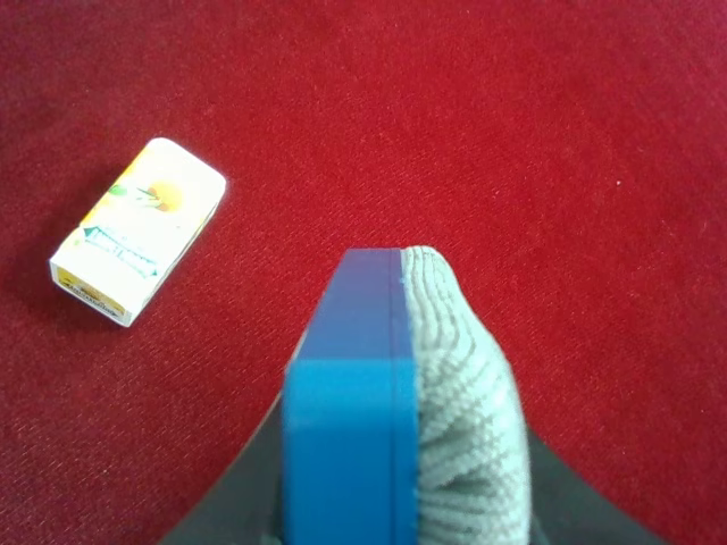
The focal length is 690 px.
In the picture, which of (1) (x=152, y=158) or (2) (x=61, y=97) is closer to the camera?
(1) (x=152, y=158)

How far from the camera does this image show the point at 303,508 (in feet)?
0.24

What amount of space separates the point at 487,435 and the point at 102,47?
36.7cm

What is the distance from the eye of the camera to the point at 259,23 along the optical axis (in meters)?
0.42

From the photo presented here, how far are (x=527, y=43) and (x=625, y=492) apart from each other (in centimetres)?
30.9

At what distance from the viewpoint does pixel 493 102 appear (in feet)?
1.55

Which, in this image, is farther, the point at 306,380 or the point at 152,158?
the point at 152,158

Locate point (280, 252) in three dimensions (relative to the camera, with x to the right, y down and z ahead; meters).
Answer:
(-0.048, -0.012, 0.381)

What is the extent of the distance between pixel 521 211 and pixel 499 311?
0.07m

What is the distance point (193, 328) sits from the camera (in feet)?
1.16

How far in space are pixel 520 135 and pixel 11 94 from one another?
0.31 meters

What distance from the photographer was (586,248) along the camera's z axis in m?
0.47

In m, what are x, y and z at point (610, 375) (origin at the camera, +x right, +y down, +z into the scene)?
(0.154, 0.064, 0.442)

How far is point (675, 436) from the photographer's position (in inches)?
17.58

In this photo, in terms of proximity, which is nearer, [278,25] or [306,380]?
[306,380]

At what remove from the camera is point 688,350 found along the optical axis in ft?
1.55

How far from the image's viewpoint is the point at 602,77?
0.52m

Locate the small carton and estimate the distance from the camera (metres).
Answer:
(136, 232), 0.313 metres
